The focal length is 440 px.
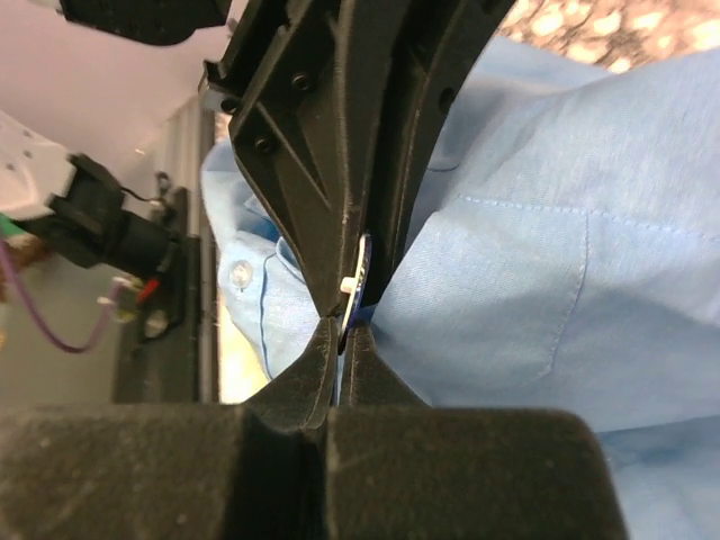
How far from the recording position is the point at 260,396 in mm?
86

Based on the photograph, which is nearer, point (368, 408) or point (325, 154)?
point (368, 408)

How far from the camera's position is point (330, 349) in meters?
0.12

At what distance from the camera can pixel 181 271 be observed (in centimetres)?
48.1

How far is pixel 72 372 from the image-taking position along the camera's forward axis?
52.8 centimetres

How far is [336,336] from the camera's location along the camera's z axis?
0.13 meters

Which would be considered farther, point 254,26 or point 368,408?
point 254,26

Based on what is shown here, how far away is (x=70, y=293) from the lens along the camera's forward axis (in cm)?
62.3

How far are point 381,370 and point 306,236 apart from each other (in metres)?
0.07

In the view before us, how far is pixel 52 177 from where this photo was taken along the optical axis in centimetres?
38.5

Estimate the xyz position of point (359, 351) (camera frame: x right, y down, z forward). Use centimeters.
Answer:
(-0.1, 2.0, 11.2)

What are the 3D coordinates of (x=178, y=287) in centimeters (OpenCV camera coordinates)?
(-19.7, 1.6, 47.0)

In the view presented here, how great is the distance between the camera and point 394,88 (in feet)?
0.50

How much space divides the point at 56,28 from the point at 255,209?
0.56 metres

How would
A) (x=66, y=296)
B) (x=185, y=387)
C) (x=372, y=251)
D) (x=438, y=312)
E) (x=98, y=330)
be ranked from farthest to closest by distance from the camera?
(x=66, y=296) > (x=98, y=330) > (x=185, y=387) > (x=372, y=251) > (x=438, y=312)

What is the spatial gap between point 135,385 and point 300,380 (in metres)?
0.42

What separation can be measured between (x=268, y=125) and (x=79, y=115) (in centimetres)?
64.2

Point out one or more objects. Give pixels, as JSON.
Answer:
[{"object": "shirt fabric", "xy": [529, 293]}]
